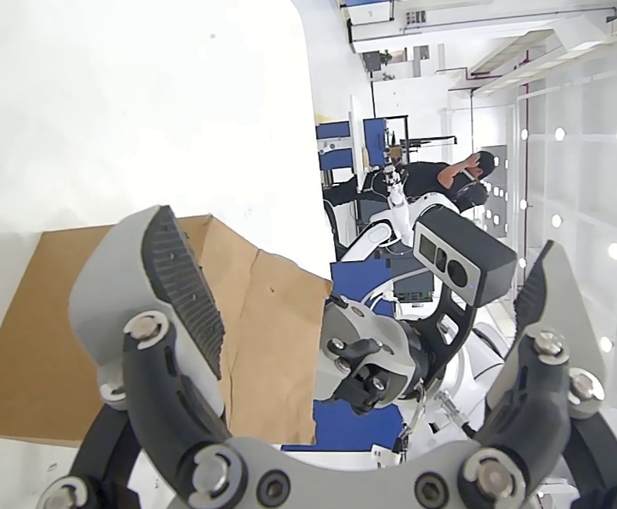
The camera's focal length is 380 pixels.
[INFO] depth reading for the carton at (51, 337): 0.15 m
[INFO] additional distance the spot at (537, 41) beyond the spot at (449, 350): 5.21 m
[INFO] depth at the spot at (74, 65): 0.19 m
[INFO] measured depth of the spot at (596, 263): 4.90 m
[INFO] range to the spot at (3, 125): 0.15 m
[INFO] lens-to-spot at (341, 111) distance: 4.77 m
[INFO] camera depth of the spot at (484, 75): 6.06 m
